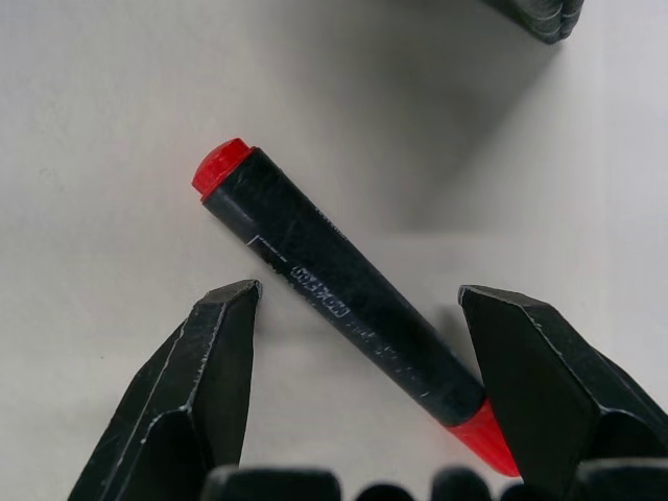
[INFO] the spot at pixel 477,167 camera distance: 12.3 cm
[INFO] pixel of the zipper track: Not in this picture
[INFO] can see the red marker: Yes
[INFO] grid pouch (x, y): Not in view
